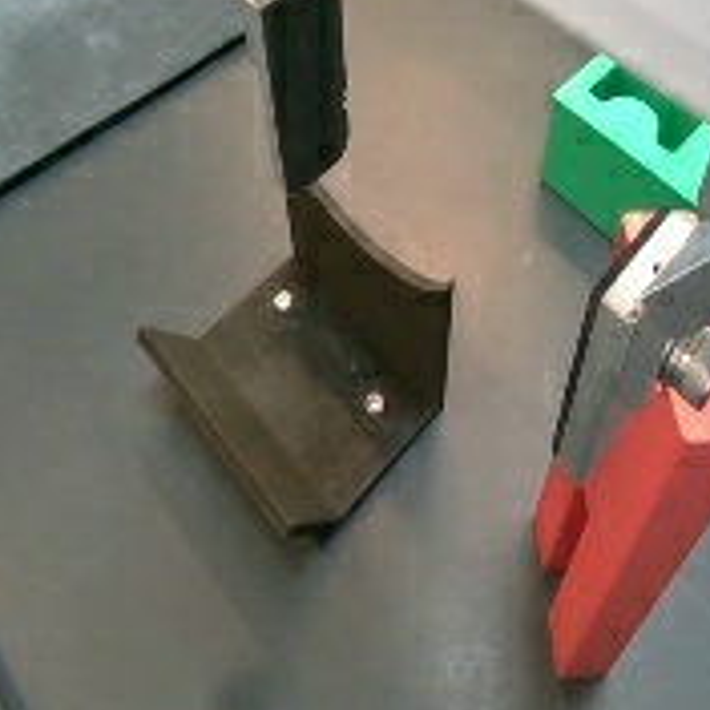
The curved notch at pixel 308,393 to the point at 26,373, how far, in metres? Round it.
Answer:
0.16
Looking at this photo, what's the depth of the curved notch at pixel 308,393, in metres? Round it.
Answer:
0.34
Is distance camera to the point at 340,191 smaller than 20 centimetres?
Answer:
no
